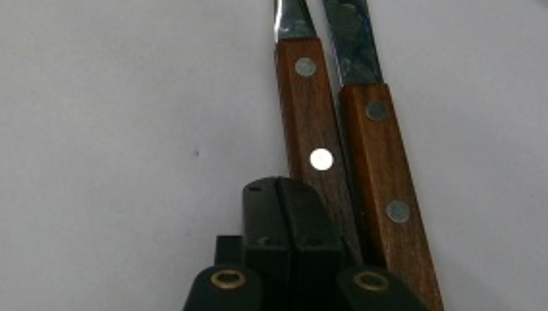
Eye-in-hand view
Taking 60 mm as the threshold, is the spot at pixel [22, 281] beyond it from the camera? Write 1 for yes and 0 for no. 1
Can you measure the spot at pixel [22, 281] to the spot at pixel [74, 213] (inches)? 0.8 in
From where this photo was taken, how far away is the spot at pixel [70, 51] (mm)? 120 mm
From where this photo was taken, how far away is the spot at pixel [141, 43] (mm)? 123 mm
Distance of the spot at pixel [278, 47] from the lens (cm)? 12.2 cm
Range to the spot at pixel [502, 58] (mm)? 135 mm
